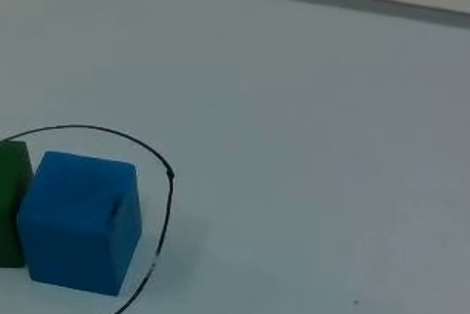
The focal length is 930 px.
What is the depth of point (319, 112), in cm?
57.0
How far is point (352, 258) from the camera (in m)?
0.49
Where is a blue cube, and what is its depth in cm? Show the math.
Pixel: (78, 222)
Endpoints: (68, 286), (90, 158)
Size in the image = √((90 - 68)² + (286 - 158)²) = 130 px
True size ≈ 6.8 cm
Distance from the camera = focal length × true size / size in the image = 930 × 6.8 / 130 = 48.6 cm
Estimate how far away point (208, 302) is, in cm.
48.3
